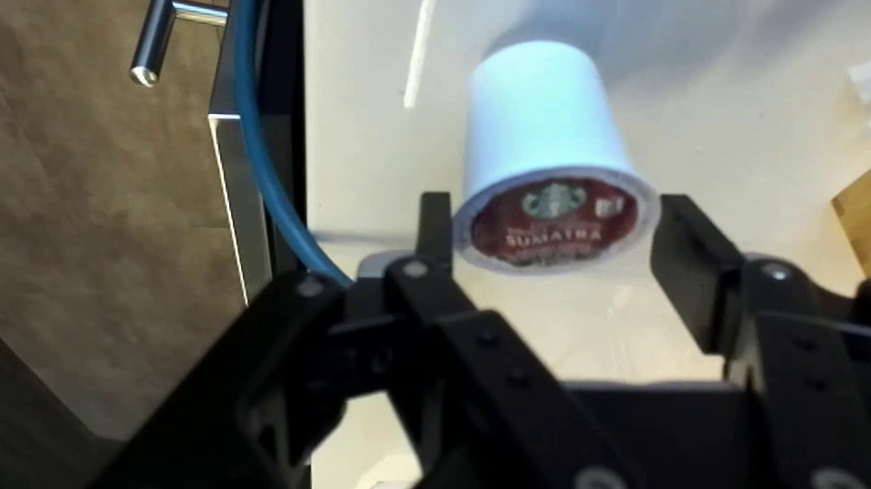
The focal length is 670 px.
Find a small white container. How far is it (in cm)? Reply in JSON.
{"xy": [559, 207], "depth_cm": 15.5}
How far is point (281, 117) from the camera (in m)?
0.289
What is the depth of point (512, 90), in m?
0.161
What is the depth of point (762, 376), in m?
0.089
